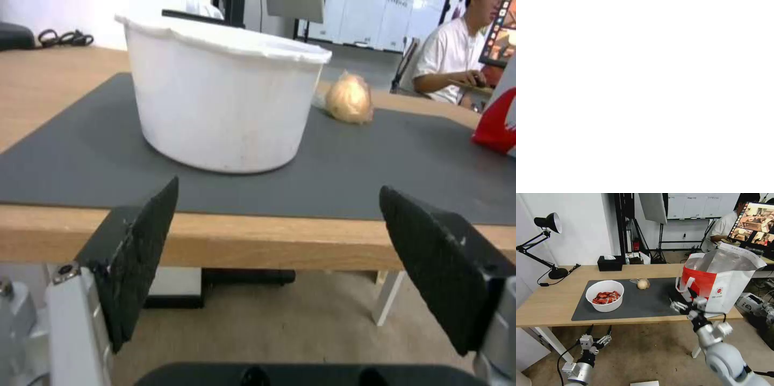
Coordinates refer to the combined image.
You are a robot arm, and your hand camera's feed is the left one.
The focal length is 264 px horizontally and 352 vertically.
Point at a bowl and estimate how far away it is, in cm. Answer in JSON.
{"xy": [220, 102], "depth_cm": 23.5}
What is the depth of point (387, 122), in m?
0.55
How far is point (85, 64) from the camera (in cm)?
54.6
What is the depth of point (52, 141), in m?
0.27
